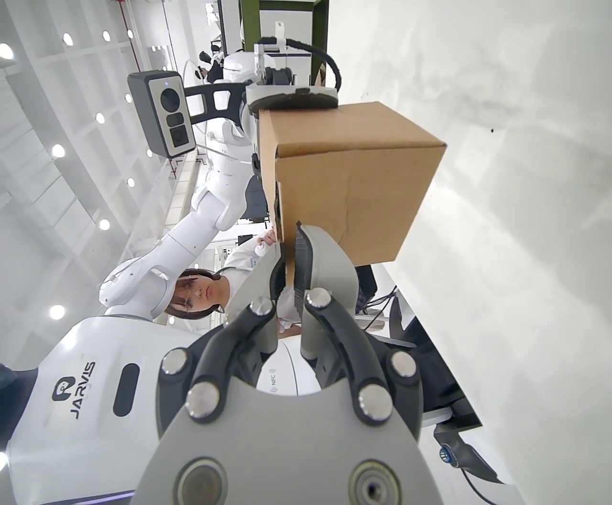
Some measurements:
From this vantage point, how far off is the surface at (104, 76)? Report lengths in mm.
3879 millimeters
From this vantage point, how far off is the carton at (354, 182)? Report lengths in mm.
117 millimeters
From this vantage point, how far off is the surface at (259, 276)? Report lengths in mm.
103 millimeters
